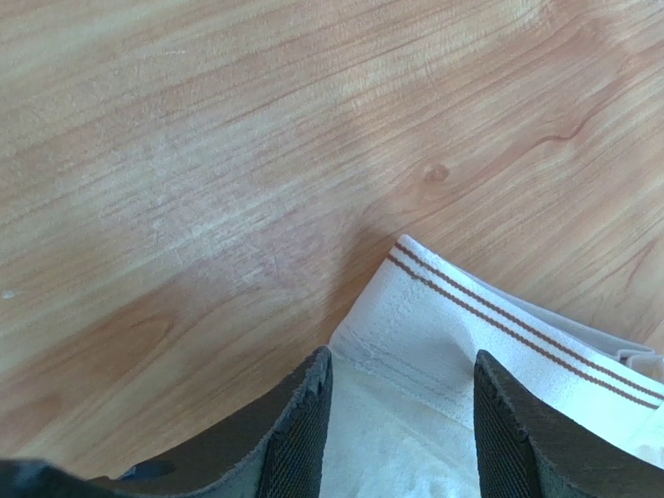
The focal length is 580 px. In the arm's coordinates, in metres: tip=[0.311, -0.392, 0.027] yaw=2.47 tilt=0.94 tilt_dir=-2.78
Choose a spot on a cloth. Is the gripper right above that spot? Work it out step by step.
Cloth: pixel (428, 353)
Going straight down, the gripper lands at: (382, 357)
Error right in the picture ≈ 0.011 m
Error up in the picture ≈ 0.001 m
Picture right, in the arm's axes = (cos(yaw), sin(yaw)) = (cos(2.47), sin(2.47)) = (-0.783, 0.622)
Picture up, in the arm's axes = (-sin(yaw), cos(yaw)) = (-0.622, -0.783)
Move = error right * picture right + error up * picture up = 0.011 * (-0.783, 0.622) + 0.001 * (-0.622, -0.783) = (-0.009, 0.006) m
Goal = tip + move = (0.311, -0.392) + (-0.009, 0.006) = (0.302, -0.386) m
Length of the move = sqrt((-0.009)^2 + 0.006^2) = 0.011 m
Lined up (within 0.02 m)? 0.011 < 0.02, so yes
